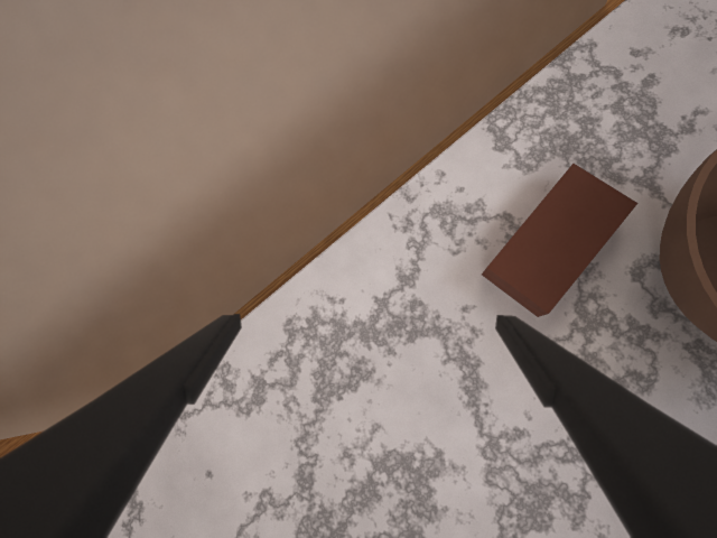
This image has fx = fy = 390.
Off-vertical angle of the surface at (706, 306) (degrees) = 6
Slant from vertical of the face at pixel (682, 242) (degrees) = 3
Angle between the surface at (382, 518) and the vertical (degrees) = 90
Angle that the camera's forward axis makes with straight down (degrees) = 15
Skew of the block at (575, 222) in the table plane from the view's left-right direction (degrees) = 49
